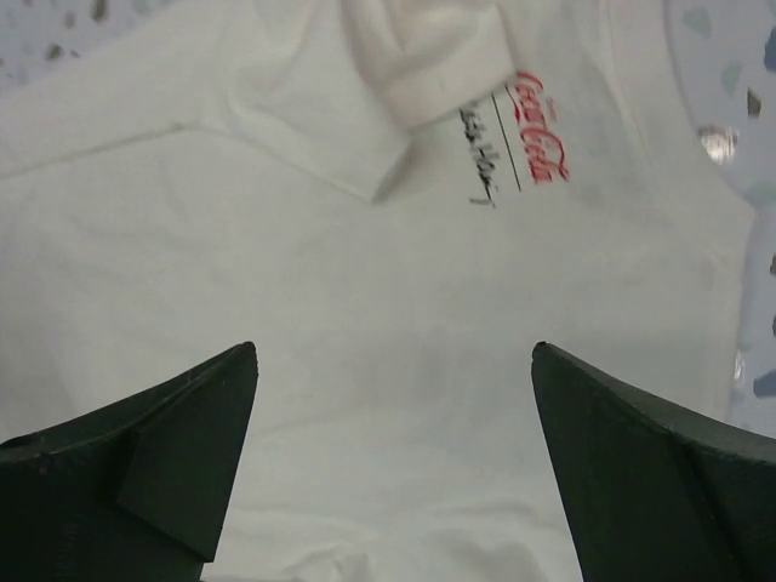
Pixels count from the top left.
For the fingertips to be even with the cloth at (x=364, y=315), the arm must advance 11 centimeters.
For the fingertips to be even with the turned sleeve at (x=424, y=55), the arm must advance 21 centimeters.
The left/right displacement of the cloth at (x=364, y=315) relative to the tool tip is 2 centimeters left.
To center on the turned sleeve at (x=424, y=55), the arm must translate right.
